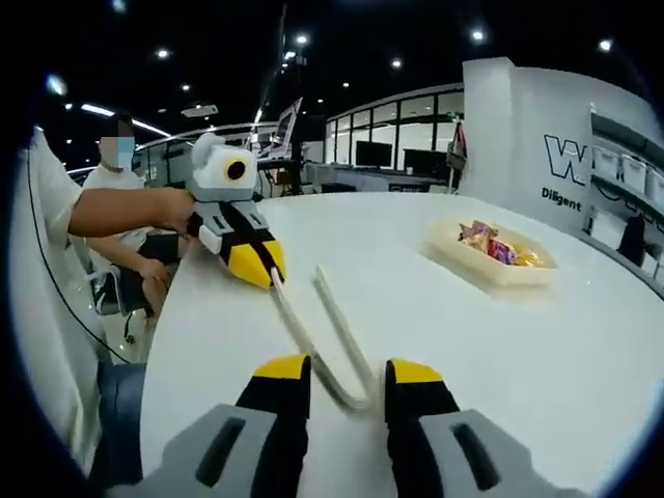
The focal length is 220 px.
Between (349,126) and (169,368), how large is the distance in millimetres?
6084

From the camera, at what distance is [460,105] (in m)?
2.485

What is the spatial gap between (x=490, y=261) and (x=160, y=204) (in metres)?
0.409

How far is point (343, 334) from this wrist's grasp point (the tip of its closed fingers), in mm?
25

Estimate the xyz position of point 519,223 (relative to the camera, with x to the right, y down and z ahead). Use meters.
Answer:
(0.607, -0.127, 0.573)

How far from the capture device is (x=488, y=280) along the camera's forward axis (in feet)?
0.686

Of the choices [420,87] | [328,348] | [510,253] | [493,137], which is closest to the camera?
[328,348]

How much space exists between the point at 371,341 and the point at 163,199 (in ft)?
0.984

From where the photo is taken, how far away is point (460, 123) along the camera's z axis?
2.013 m

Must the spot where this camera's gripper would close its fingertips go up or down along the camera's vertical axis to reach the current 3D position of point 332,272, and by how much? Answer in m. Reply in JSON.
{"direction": "up", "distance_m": 0.042}

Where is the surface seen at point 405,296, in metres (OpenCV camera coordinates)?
(0.056, 0.033, 0.195)

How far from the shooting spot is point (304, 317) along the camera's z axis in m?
0.164

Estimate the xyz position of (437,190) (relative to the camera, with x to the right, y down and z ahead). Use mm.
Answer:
(1124, -840, 2379)

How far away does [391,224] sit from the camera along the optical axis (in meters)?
0.405

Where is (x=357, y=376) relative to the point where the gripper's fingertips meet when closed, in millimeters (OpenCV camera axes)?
(-3, 14, -10)

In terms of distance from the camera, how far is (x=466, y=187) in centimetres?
229.4

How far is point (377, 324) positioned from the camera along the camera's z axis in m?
0.161

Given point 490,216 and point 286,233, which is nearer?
point 286,233

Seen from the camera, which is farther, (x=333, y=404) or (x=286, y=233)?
(x=286, y=233)

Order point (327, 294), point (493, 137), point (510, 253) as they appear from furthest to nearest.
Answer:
point (493, 137), point (510, 253), point (327, 294)

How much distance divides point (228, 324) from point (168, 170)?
6.252 m

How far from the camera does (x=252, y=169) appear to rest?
0.747ft

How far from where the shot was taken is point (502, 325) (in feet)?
0.499

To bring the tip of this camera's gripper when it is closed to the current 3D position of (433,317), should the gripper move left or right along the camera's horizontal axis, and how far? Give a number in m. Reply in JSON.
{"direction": "right", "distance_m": 0.063}

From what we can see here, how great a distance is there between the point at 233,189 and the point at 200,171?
0.157 feet

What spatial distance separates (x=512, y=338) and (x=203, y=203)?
339 millimetres

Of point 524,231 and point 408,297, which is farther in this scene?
point 524,231
